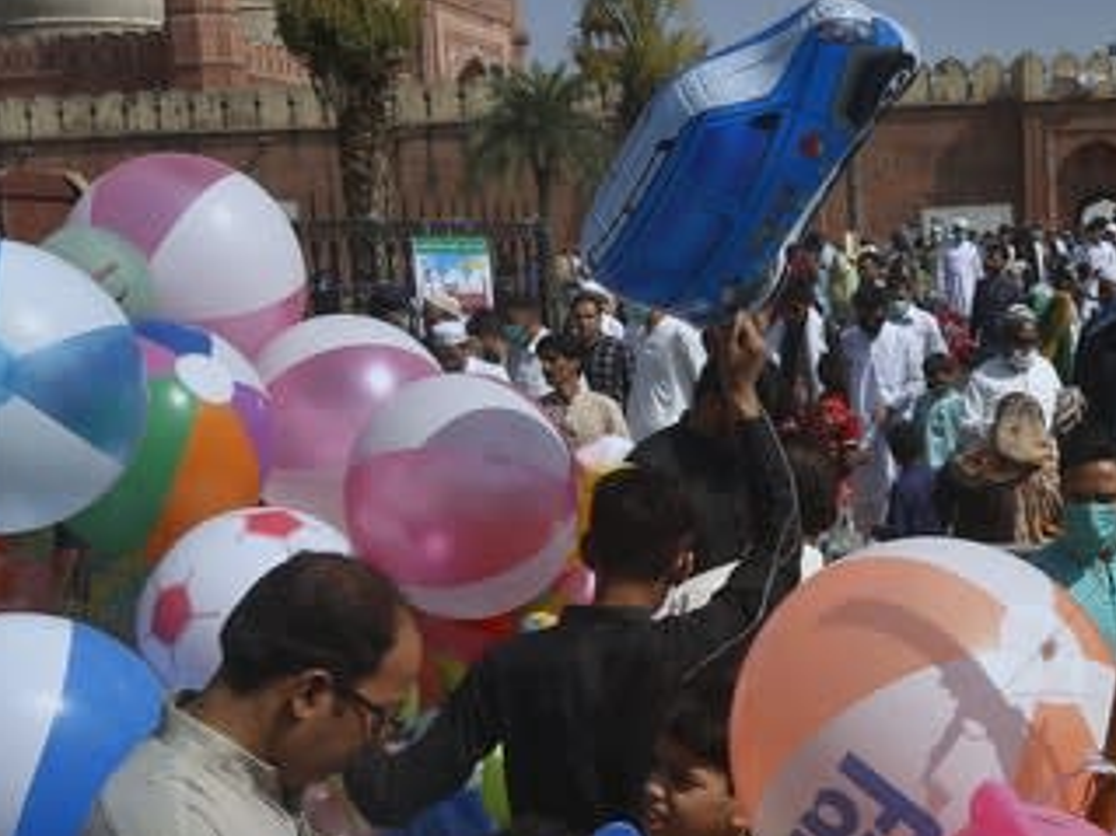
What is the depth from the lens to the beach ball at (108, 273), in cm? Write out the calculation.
Edges: (53, 231), (154, 310)
True size across the line of sight ≈ 32.0 cm
Size in pixels = √((154 − 53)² + (310 − 231)²) = 128 px
Focal length ≈ 1560 px
Depth = focal length × true size ÷ size in pixels = 1560 × 32.0 ÷ 128 = 390.0 cm
